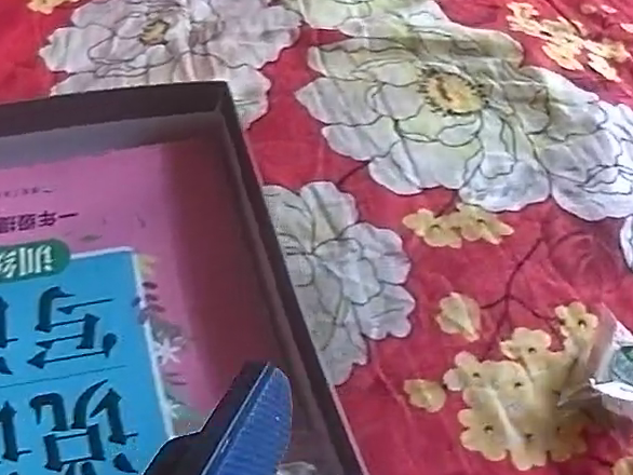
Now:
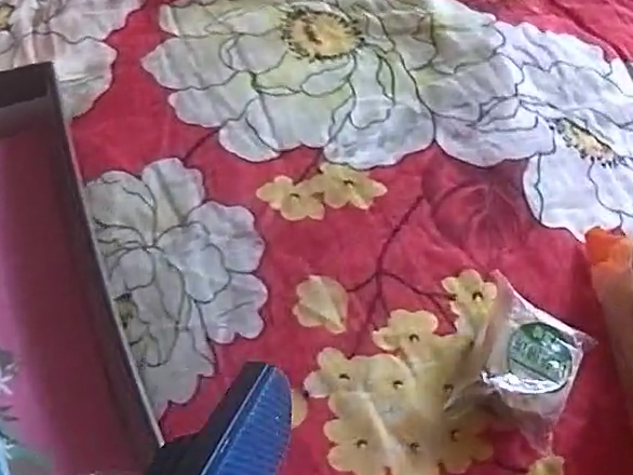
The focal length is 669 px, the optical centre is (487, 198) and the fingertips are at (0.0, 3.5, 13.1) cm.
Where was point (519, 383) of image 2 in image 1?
[619, 390]
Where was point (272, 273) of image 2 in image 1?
[418, 287]
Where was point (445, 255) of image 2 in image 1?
[558, 288]
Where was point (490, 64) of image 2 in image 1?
[595, 136]
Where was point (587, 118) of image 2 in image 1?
out of view
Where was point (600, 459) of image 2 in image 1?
out of view
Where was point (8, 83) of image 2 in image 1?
[179, 94]
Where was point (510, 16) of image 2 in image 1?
[609, 97]
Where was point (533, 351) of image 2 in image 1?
[628, 368]
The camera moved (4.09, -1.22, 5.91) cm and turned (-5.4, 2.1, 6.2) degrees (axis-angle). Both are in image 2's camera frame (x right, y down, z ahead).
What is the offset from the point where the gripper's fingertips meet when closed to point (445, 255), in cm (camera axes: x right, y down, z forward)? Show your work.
Same point in image 1: (558, 288)
Lens distortion: small
With the camera's turn undone = (558, 288) rotated by (5.4, -2.1, -6.2) degrees = (539, 218)
Disparity in x = 539 - 445 = 94 px
Pixels from centre = 539 - 487 = 52 px
Depth = (focal length * move right - pixels from centre * move ahead) / disparity = (669 * 4.09 - 52 * 5.91) / 94 = (2736.21 - 307.32) / 94 = 2428.89 / 94 = 25.8 cm
Right of the camera = (x - centre x) * depth / focal length = (445 - 487) * 25.8 / 669 = -1.6 cm
Down from the camera = (y - centre y) * depth / focal length = (255 - 198) * 25.8 / 669 = 2.2 cm
Offset = (right, down, depth) - fingertips = (-1.6, 2.2, 25.8) - (0.0, 3.5, 13.1) = (-1.6, -1.3, 12.7) cm
If I closed now, would that point be between the fingertips? no
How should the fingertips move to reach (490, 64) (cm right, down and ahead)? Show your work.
Same point in image 1: (595, 136)
Lens distortion: small
With the camera's turn undone = (595, 136) rotated by (5.4, -2.1, -6.2) degrees = (561, 62)
Disparity in x = 561 - 490 = 71 px
Pixels from centre = 561 - 487 = 74 px
Depth = (focal length * move right - pixels from centre * move ahead) / disparity = (669 * 4.09 - 74 * 5.91) / 71 = (2736.21 - 437.34) / 71 = 2298.87 / 71 = 32.4 cm
Right of the camera = (x - centre x) * depth / focal length = (490 - 487) * 32.4 / 669 = 0.1 cm
Down from the camera = (y - centre y) * depth / focal length = (64 - 198) * 32.4 / 669 = -6.5 cm
Offset = (right, down, depth) - fingertips = (0.1, -6.5, 32.4) - (0.0, 3.5, 13.1) = (0.1, -10.0, 19.3) cm
If I closed now, would that point be between the fingertips? no
